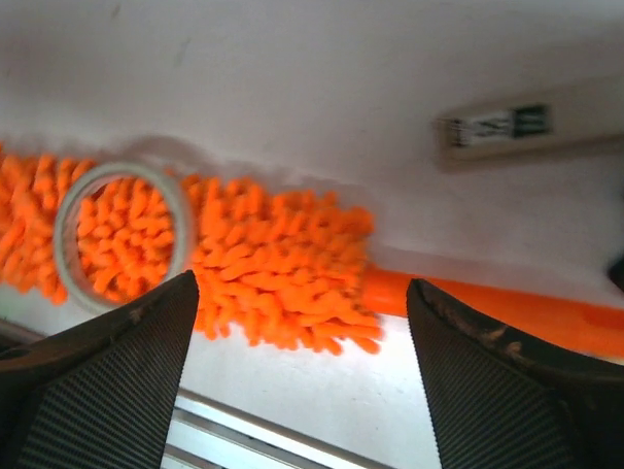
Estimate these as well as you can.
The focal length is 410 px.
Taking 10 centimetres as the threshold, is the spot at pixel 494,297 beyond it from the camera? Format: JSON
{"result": true}
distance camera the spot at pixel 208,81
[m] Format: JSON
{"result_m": 0.254}
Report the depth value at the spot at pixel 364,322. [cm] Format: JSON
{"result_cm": 21.4}
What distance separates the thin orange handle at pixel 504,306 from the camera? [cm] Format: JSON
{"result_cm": 20.4}
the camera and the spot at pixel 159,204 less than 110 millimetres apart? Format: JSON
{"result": false}
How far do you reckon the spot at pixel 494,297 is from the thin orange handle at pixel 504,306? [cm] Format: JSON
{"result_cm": 0.6}
